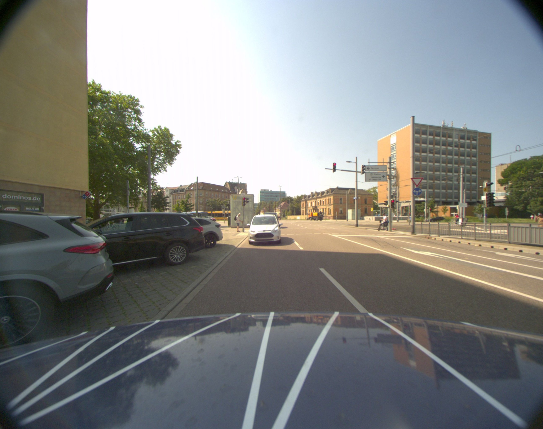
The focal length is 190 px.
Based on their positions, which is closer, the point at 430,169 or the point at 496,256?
the point at 496,256

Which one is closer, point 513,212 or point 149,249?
point 149,249

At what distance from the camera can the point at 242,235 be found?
623 inches

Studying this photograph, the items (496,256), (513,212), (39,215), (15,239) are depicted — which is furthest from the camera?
(513,212)

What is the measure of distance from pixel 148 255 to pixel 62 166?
13000 millimetres

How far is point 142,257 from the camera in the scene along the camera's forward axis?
5241 millimetres

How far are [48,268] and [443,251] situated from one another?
39.0ft

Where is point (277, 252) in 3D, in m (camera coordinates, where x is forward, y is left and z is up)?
(8.32, -0.21, -1.57)

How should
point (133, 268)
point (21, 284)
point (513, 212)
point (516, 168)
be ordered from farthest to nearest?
1. point (513, 212)
2. point (516, 168)
3. point (133, 268)
4. point (21, 284)

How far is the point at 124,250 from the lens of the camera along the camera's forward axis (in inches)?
196

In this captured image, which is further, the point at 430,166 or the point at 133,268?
the point at 430,166

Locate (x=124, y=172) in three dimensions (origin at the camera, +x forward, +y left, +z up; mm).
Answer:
(22157, 17253, 5167)

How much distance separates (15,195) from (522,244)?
24833 millimetres

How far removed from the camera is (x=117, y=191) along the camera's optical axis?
21.7 meters

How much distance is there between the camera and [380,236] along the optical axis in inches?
553

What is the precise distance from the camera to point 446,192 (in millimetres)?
79259

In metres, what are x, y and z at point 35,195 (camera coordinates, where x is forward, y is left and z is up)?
(10.97, 13.65, 1.23)

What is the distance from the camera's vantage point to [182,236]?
6007 mm

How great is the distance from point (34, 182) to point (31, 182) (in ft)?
0.51

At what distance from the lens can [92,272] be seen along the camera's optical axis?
276cm

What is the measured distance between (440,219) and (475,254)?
4742 centimetres

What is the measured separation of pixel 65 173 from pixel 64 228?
1461cm

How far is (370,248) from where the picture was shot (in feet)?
29.0
